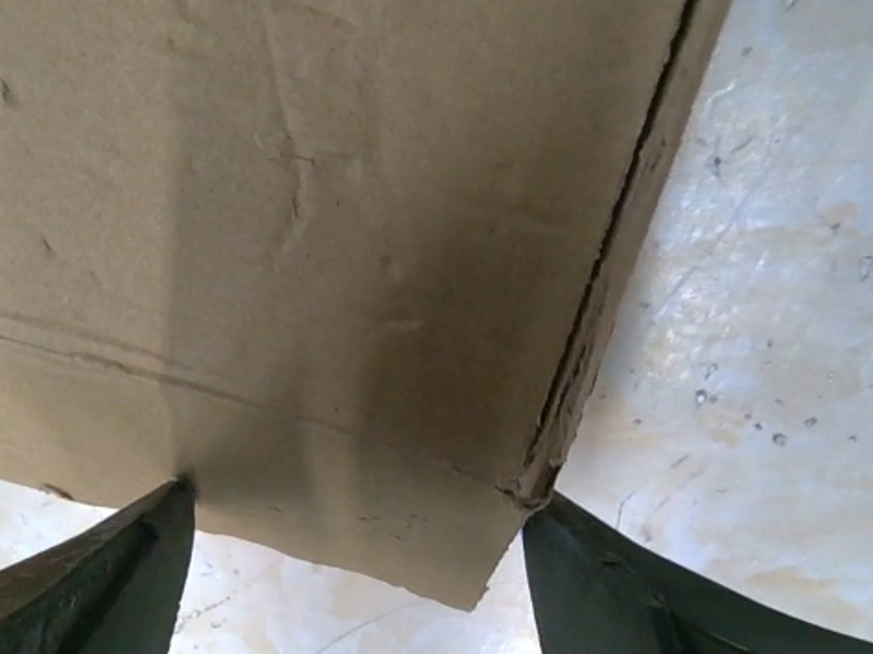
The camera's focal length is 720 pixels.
Is the separation between the cardboard box @ 280,233 and the tool tip below 14 centimetres? True or false?
True.
